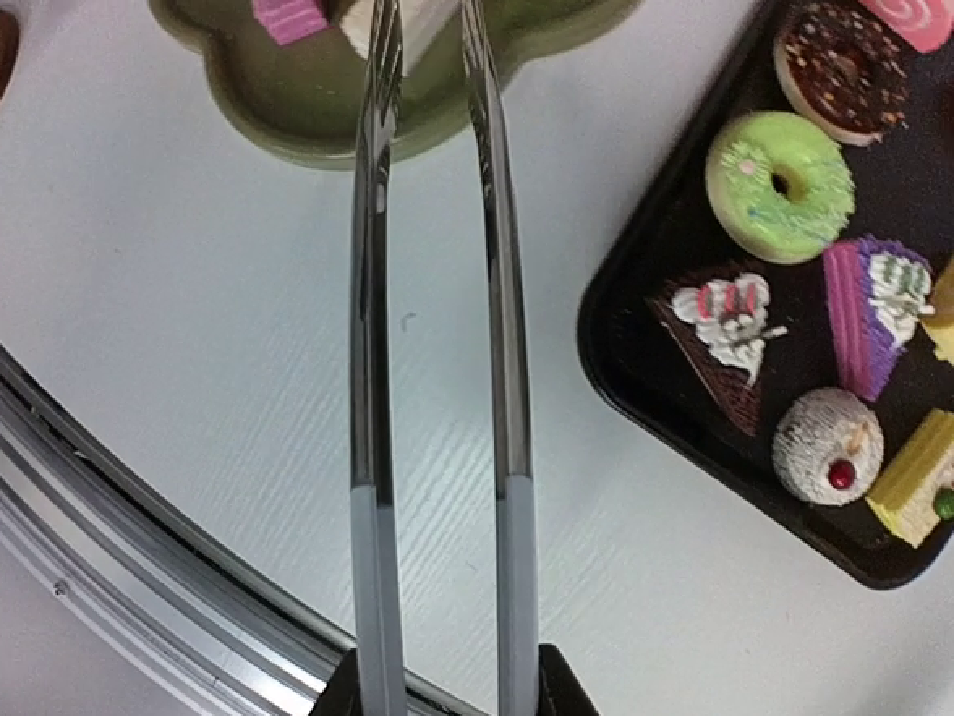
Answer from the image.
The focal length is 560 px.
If you had to nudge the chocolate doughnut at (836, 55) out of the gripper's reach, which direction, left or right, in the camera frame would you nudge it?

right

Cropping away the half of the image with the part of the black tray at (919, 179), which half would be kept, left or right?

left

